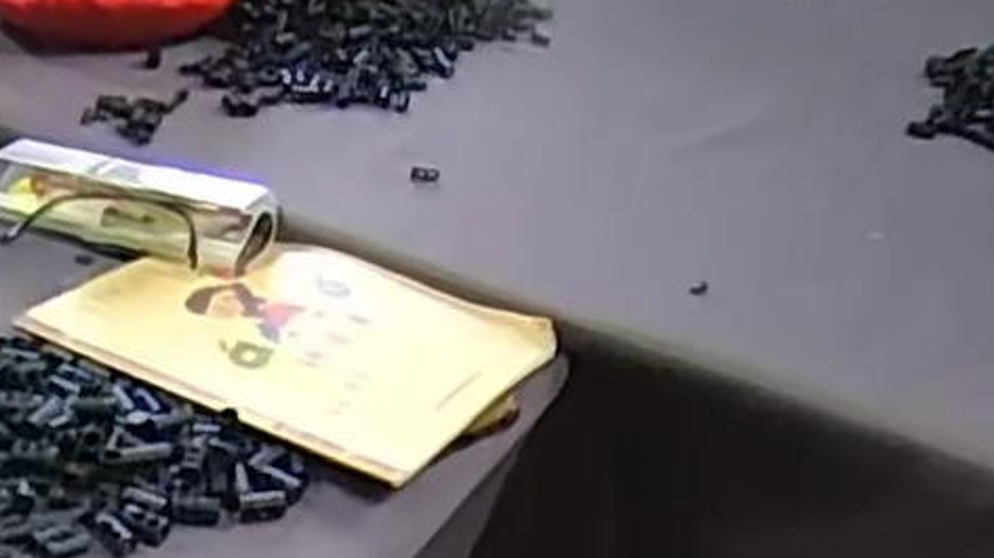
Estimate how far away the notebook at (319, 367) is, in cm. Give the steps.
Edge pixels: (15, 322), (554, 356)
Physical span ≈ 25.0 cm
Span in the image = √((554 - 15)² + (356 - 322)²) = 540 px
Focal length ≈ 1310 px
Depth = focal length · physical span / span in the image = 1310 · 25.0 / 540 = 60.6 cm
